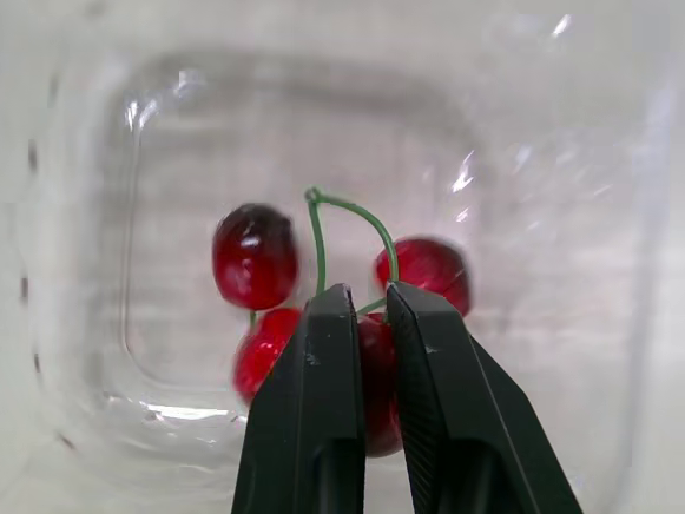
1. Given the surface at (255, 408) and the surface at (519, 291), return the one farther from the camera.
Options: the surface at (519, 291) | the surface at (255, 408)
the surface at (519, 291)
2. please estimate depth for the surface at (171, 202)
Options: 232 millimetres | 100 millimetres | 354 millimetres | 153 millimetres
153 millimetres
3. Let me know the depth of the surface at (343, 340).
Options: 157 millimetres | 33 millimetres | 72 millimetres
72 millimetres
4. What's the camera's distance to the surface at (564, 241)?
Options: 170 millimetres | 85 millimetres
170 millimetres
